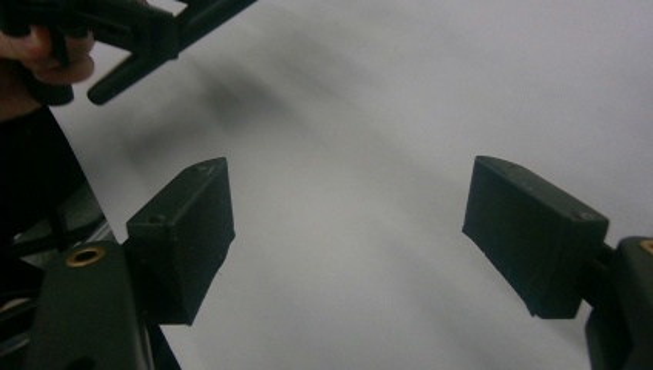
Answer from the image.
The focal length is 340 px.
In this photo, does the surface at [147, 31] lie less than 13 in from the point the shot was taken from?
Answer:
yes
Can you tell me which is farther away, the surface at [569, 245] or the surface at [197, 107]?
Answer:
the surface at [197, 107]
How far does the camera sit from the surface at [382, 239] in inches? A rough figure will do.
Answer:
7 in
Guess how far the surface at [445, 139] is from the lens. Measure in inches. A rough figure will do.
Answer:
8 in
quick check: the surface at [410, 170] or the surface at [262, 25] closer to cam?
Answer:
the surface at [410, 170]
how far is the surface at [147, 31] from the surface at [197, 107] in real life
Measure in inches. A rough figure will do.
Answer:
5 in
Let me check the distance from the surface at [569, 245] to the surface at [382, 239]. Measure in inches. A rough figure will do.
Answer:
5 in
